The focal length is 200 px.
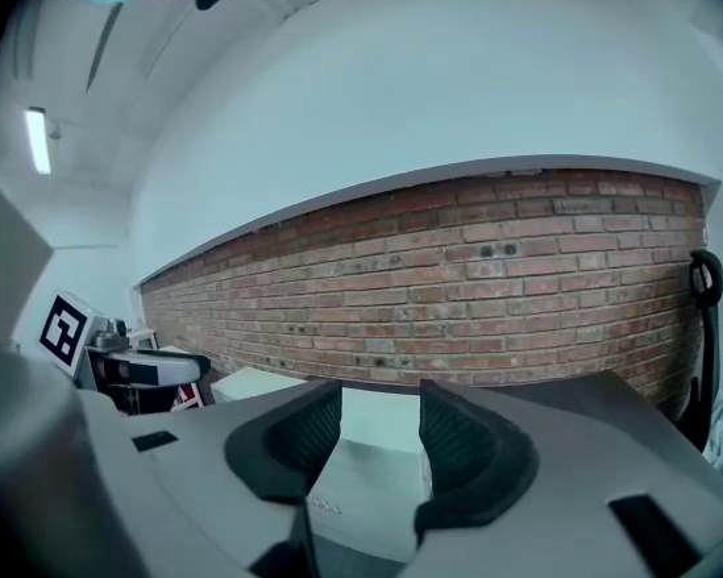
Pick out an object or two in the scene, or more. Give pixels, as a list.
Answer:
- box [370, 474]

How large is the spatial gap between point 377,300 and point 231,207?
747 millimetres

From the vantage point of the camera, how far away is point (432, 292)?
23.49 inches

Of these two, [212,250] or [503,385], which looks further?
[212,250]

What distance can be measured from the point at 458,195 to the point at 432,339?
1.518ft

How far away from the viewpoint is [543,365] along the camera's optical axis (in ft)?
1.54

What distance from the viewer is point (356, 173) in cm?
51.0

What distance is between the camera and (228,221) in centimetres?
77.9

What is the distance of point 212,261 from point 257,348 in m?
0.61

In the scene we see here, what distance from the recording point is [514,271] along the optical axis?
0.48m

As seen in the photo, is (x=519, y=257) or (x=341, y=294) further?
(x=341, y=294)

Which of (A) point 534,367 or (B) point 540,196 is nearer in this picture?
(B) point 540,196

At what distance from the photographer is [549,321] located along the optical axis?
1.482 feet

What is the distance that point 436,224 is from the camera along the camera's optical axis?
56.3 cm

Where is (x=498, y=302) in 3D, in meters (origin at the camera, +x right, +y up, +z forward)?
(0.408, -0.043, 0.516)

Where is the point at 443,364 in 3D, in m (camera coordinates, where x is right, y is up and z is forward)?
(0.268, -0.253, 0.608)

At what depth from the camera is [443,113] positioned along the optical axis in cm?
38.7

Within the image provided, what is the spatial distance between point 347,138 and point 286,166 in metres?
0.24
